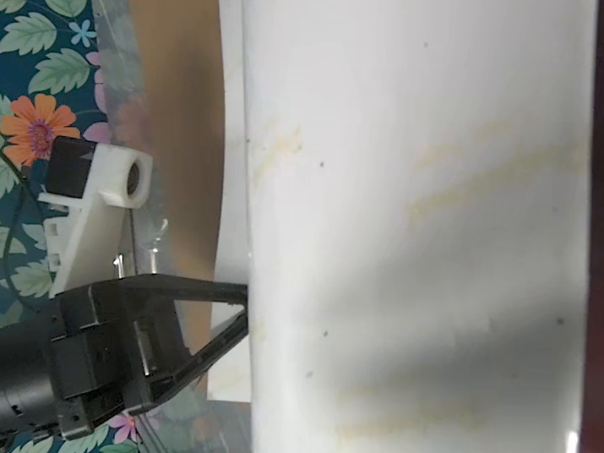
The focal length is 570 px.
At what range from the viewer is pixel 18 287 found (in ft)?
2.62

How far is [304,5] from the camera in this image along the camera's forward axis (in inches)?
4.47

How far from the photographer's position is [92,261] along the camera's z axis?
0.33 metres

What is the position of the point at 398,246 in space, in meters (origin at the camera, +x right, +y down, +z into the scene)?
(0.021, 0.004, 0.119)

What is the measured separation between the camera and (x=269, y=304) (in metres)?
0.14

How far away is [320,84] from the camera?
11.8cm

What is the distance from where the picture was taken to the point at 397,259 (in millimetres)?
119

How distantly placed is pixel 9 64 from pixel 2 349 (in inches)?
22.21

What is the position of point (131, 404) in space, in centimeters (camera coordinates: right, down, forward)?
(-8.5, 8.6, 31.0)

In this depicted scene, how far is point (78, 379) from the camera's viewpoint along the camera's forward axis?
28.7 centimetres

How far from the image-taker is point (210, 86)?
377 millimetres

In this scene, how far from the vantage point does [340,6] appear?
0.11 metres

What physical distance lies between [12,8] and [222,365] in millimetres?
633

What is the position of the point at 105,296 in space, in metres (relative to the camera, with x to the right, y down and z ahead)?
(-0.095, 0.032, 0.299)

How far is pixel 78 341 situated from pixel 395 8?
0.779 feet
